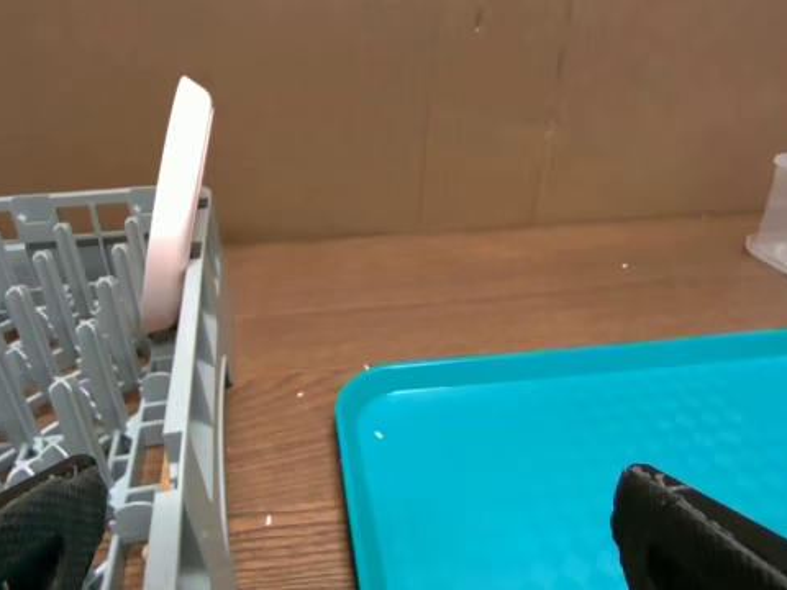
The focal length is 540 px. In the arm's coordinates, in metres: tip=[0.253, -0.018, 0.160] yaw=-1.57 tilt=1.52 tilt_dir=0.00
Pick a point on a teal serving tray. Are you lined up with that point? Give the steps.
Teal serving tray: at (489, 441)
Going straight down, the gripper lands: below the picture
Gap right in the picture ≈ 0.082 m
Gap up in the picture ≈ 0.184 m
Picture right, in the arm's axes = (cos(yaw), sin(yaw)) = (cos(-1.57), sin(-1.57)) = (0.001, -1.000)
Picture up, in the arm's axes = (-sin(yaw), cos(yaw)) = (1.000, 0.001)
Move = gap right × picture right + gap up × picture up = 0.082 × (0.001, -1.000) + 0.184 × (1.000, 0.001) = (0.184, -0.082) m
Target = tip + move = (0.253, -0.018) + (0.184, -0.082) = (0.437, -0.100) m
Length of the move = √(0.184² + (-0.082)²) = 0.201 m
Lined up (within 0.02 m)? 0.201 ≥ 0.02, so no
